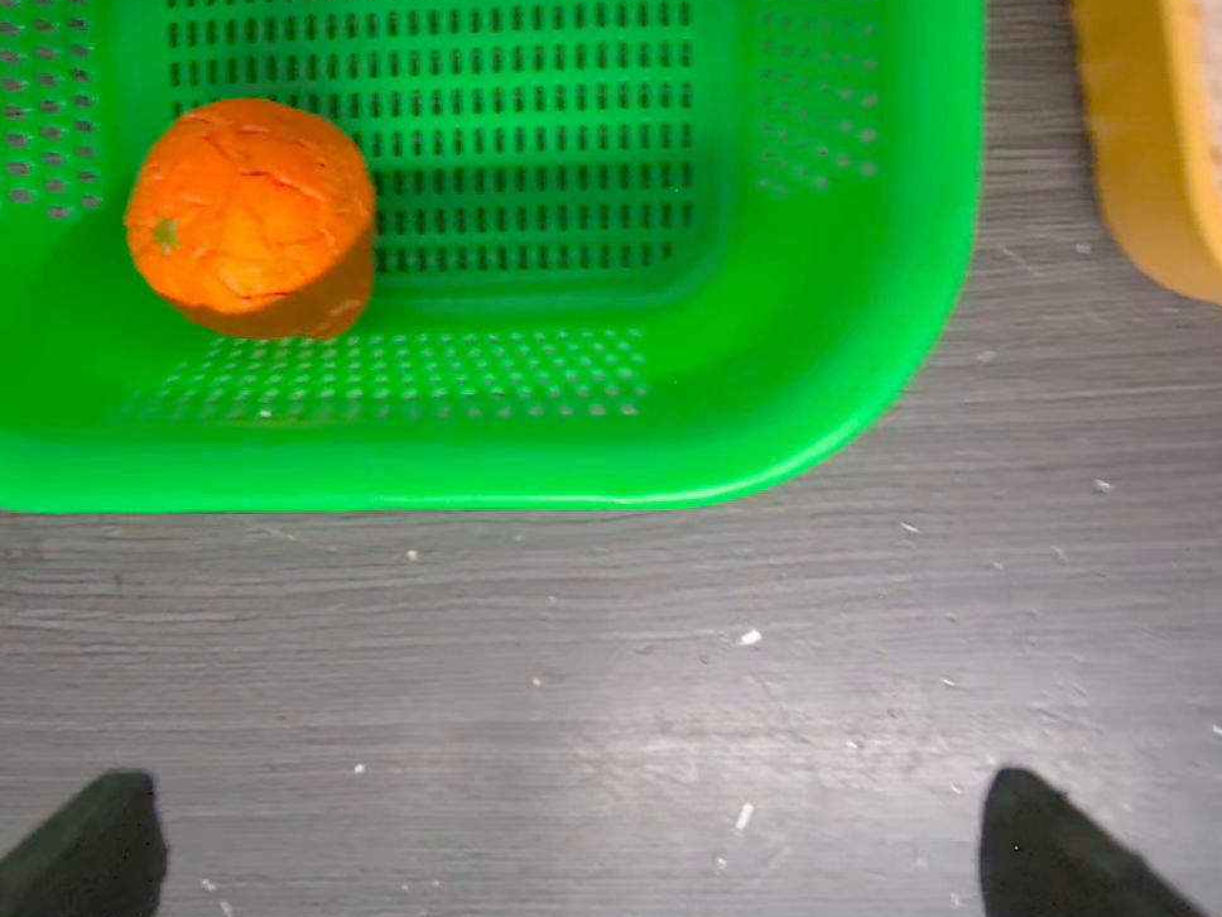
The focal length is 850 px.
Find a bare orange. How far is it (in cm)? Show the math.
Pixel: (251, 203)
Edge pixels: (126, 219), (375, 219)
Span in pixels = 375 − 126 = 249 px
Real span ≈ 6.4 cm
Distance from the camera = focal length × real span ÷ span in pixels = 850 × 6.4 ÷ 249 = 21.8 cm
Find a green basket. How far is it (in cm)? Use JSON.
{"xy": [646, 77], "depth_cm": 26.4}
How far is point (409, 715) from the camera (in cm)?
28.5
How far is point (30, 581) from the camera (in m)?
0.291
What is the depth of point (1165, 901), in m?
0.073
